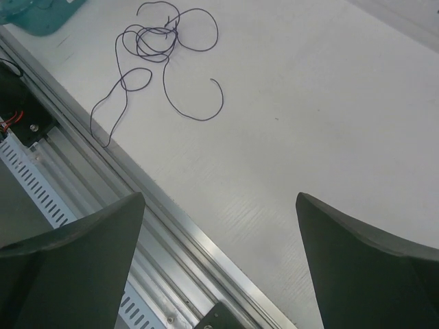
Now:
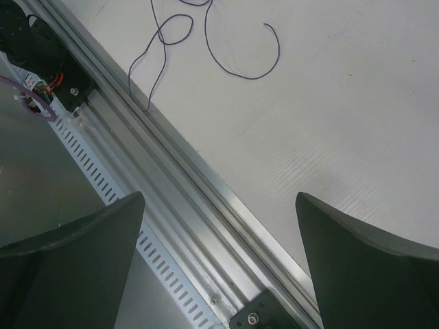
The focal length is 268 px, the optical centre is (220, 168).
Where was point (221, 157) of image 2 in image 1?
[177, 185]
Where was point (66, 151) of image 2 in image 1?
[17, 183]
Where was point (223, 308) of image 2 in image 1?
[179, 326]
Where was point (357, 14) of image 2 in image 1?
[279, 76]
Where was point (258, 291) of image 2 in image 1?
[212, 305]
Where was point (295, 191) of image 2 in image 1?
[241, 211]
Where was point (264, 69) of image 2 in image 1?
[212, 113]
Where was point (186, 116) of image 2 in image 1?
[145, 150]
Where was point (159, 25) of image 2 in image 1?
[122, 75]
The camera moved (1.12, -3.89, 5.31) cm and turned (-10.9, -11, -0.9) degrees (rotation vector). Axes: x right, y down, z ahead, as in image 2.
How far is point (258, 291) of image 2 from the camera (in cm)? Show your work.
Same point in image 1: (212, 305)
Lens distortion: small
With the camera's turn undone = (212, 305) rotated by (10.9, 11, 0.9) degrees = (261, 247)
Parallax in y = 247 − 291 = -44 px
Pixels from centre = 247 − 168 = 79 px
Depth = (focal length × move down − pixels from centre × move ahead) ÷ parallax = (268 × (-3.89) − 79 × 5.31) ÷ (-44) = (-1042.52 − 419.49) ÷ (-44) = -1462.01 ÷ (-44) = 33.2 cm
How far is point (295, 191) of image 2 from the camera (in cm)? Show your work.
Same point in image 1: (241, 211)
Lens distortion: small
With the camera's turn undone = (241, 211) rotated by (10.9, 11, 0.9) degrees = (293, 161)
Parallax in y = 161 − 191 = -30 px
Pixels from centre = 161 − 168 = -7 px
Depth = (focal length × move down − pixels from centre × move ahead) ÷ parallax = (268 × (-3.89) − (-7) × 5.31) ÷ (-30) = (-1042.52 − (-37.17)) ÷ (-30) = -1005.35 ÷ (-30) = 33.5 cm
